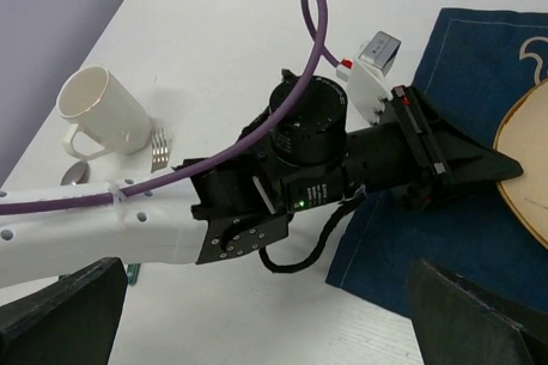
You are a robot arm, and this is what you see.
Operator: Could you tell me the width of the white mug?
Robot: 10.2cm.
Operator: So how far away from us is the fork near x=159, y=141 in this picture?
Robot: 65.8cm.
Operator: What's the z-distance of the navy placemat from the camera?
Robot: 51.2cm.
